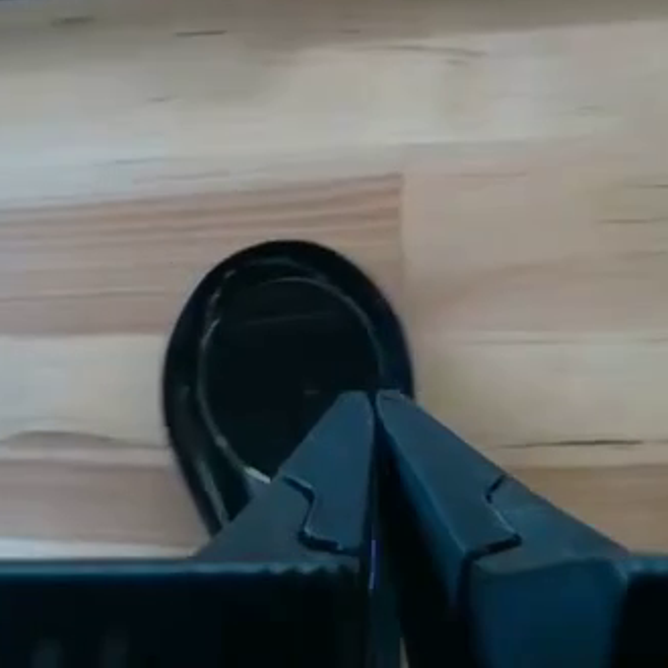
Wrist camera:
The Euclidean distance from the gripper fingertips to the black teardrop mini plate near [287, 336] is 30 millimeters.
